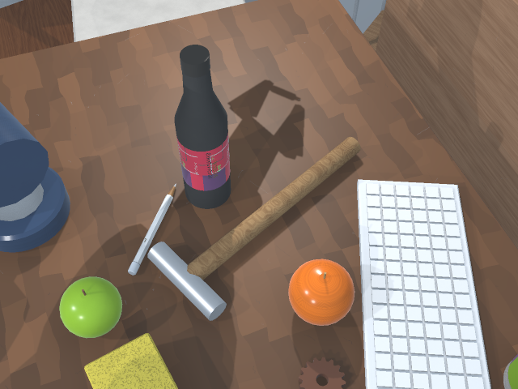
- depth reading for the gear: 645 mm
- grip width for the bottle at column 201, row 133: 56 mm
